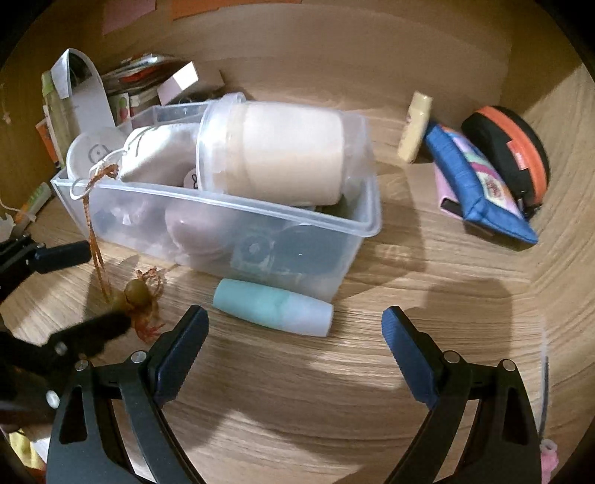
Depth of the spot at <321, 267> from the viewer, in m? Digits only.

0.11

Which of the pale blue tube at <273, 307> or the blue pouch at <480, 182> is the shorter distance from the camera?

pale blue tube

How far into the scene is the spot at <423, 330>, counting from the camera, in m? Digits only.

0.13

Estimate the camera's range to the spot at <250, 182>. Measure in m. Digits only.

0.10

How far does the camera sit from the spot at <259, 289>, in m? Digits only.

0.14

Based on this photo, what's the distance between the spot at <317, 341> and the spot at <259, 289>, in m? Digits only.

0.05

